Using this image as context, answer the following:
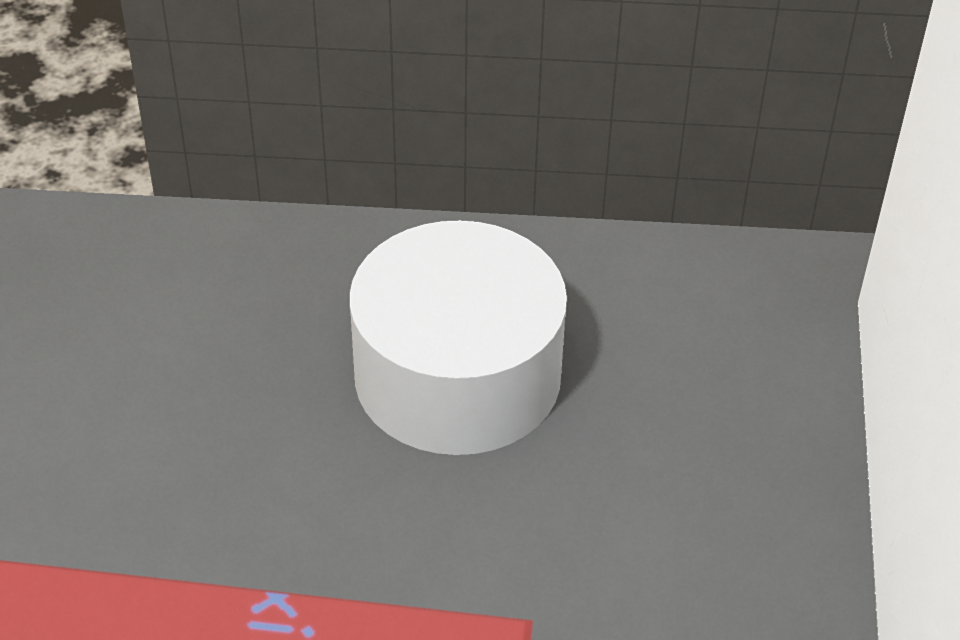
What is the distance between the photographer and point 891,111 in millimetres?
776

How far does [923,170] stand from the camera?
0.281m

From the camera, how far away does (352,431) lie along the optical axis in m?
0.315

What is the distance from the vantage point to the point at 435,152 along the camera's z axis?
0.810 m

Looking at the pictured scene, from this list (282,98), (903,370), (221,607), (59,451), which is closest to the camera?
(221,607)

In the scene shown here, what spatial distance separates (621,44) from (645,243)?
42.4 cm

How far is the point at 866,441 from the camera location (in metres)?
0.314

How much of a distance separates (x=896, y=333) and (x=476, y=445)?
7.5 cm

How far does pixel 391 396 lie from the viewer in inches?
12.02

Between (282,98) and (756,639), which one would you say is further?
(282,98)

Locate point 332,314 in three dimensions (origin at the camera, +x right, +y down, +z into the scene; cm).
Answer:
(-2.8, -0.1, 33.4)

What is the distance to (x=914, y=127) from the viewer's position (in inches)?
11.52

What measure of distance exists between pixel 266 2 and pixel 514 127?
12.6cm

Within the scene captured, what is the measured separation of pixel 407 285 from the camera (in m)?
0.310

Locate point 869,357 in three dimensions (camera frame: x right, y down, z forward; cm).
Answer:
(7.1, 0.7, 31.9)

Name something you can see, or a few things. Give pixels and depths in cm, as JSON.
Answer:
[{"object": "cylinder", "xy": [457, 336], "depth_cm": 30.2}]

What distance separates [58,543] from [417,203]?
0.548 metres
